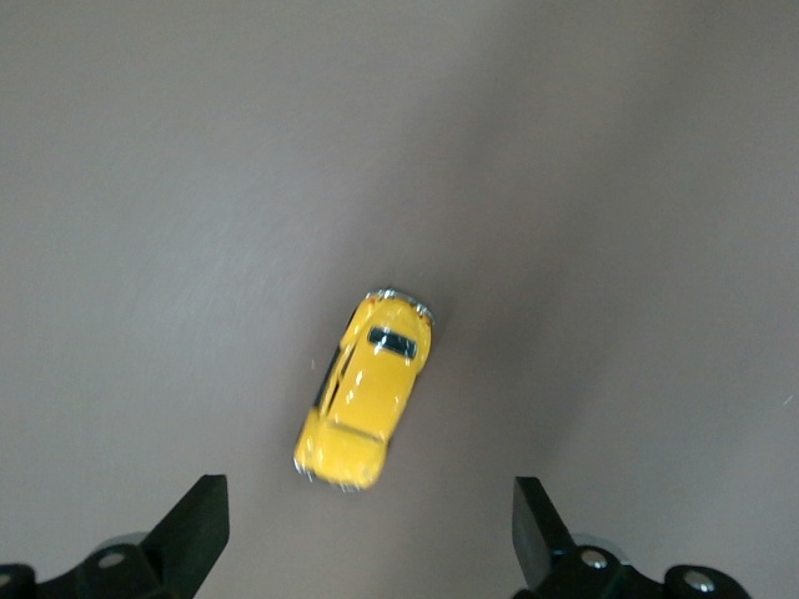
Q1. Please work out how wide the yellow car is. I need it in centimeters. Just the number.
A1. 4.2

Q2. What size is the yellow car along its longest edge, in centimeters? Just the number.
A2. 10.6

